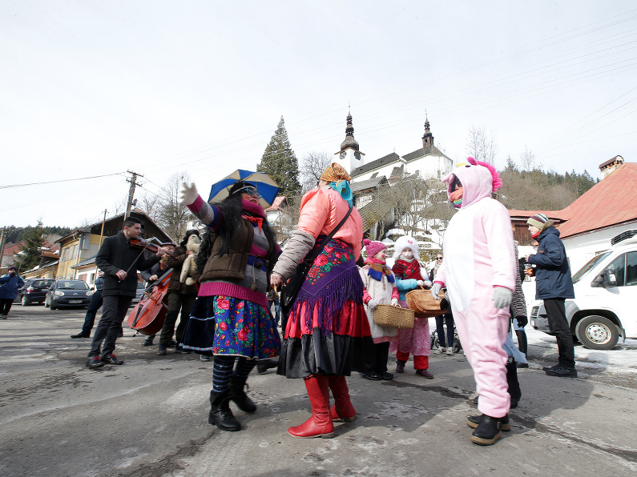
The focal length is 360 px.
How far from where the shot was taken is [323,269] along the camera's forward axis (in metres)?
2.52

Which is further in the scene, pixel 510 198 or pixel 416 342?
pixel 510 198

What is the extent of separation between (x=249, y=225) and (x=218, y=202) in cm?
29

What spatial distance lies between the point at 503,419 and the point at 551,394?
1520mm

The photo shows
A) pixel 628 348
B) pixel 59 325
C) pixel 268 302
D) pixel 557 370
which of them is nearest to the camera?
pixel 268 302

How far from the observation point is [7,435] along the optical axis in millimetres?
2372

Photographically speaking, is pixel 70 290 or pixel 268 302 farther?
pixel 70 290

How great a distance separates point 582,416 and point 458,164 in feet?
7.37

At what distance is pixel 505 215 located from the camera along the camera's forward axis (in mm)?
2432

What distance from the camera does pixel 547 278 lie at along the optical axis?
4525mm

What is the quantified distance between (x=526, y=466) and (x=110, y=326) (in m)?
4.85

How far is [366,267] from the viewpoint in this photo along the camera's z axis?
4706 mm

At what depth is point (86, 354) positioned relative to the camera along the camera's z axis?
564 cm

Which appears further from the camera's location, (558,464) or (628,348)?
(628,348)

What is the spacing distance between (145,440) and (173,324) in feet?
13.1

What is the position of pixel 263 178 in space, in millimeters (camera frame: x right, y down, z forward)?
(-569, -621, 3727)

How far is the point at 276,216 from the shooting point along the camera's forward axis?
133 ft

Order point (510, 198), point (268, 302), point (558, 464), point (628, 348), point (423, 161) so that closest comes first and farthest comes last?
point (558, 464) < point (268, 302) < point (628, 348) < point (510, 198) < point (423, 161)

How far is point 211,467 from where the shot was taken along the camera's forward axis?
1930mm

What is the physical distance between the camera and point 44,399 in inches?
125

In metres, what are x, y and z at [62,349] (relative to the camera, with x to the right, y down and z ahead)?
(-4.22, 1.83, 6.09)

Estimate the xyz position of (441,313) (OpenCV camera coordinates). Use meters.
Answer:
(1.38, 0.84, 3.92)

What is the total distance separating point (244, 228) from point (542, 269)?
13.2 ft
